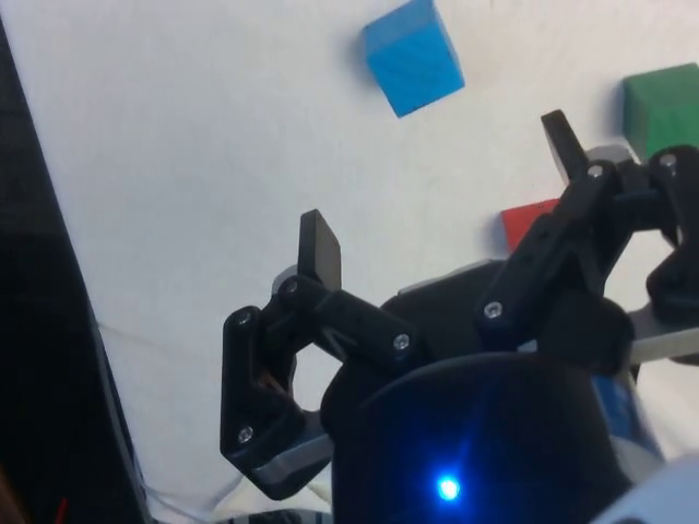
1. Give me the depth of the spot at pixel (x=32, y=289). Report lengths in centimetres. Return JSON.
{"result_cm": 156.9}
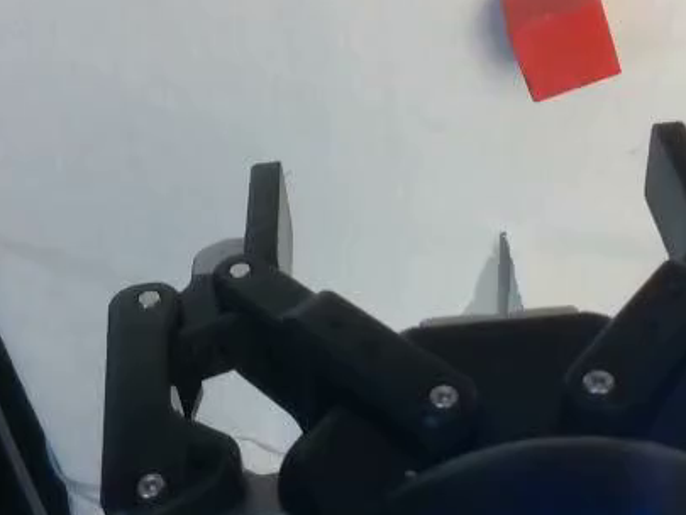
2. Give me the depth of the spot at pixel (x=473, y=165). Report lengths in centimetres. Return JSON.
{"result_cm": 66.9}
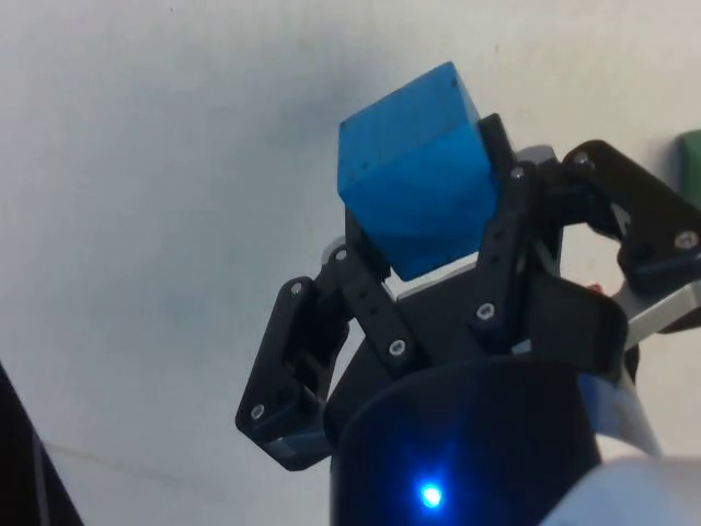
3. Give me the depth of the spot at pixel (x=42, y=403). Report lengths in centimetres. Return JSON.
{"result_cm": 52.3}
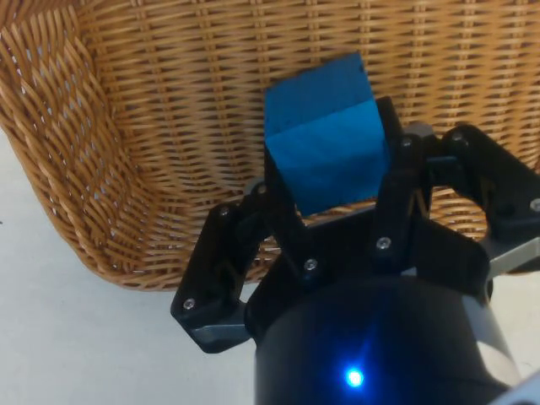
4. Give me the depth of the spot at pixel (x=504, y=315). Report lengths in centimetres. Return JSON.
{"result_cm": 41.8}
